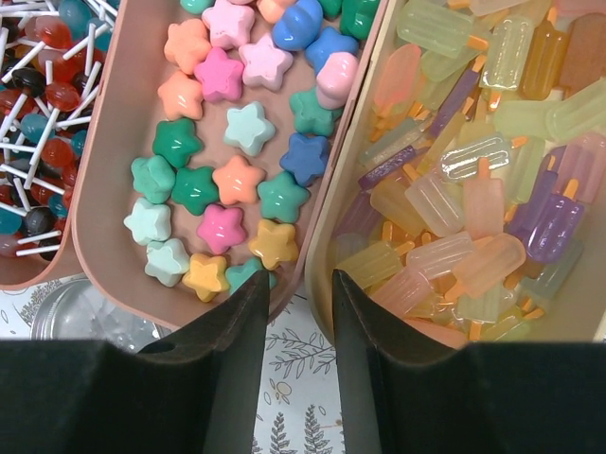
Question: Could you estimate how far the point at [474, 148] is from the camera in mm? No need to be exact. Say it as you would aloud.
Answer: One hundred thirty-two millimetres

Question: Could you estimate how far the point at [63, 161] is from the camera in mm? No need to be exact. Say it as you would aloud.
Answer: One hundred eighty-five millimetres

Question: Could you estimate how far the point at [263, 21] is from the camera in mm? No need to be exact. Say it as you would aloud.
Answer: One hundred sixty-five millimetres

